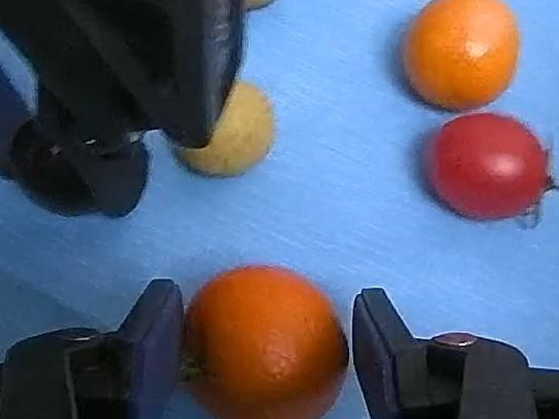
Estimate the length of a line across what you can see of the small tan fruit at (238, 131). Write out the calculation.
Real size ≈ 2.7 cm
Opposite edges: (203, 173), (267, 99)
Size in the image = √((267 - 203)² + (173 - 99)²) = 98 px
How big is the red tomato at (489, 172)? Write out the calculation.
Real size ≈ 3.1 cm
Opposite edges: (473, 112), (502, 217)
Size in the image = √((502 - 473)² + (217 - 112)²) = 109 px
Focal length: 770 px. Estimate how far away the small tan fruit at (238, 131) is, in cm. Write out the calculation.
Distance from the camera = focal length × real size / size in the image = 770 × 2.7 / 98 = 21.2 cm
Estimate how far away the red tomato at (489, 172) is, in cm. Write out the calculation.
Distance from the camera = focal length × real size / size in the image = 770 × 3.1 / 109 = 21.9 cm
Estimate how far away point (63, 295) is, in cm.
19.4
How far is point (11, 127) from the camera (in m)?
0.188
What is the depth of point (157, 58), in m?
0.114
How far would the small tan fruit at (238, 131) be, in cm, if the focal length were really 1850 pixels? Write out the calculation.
Distance from the camera = focal length × real size / size in the image = 1850 × 2.7 / 98 = 51.0 cm
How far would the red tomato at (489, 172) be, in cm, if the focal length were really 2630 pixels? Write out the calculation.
Distance from the camera = focal length × real size / size in the image = 2630 × 3.1 / 109 = 74.8 cm
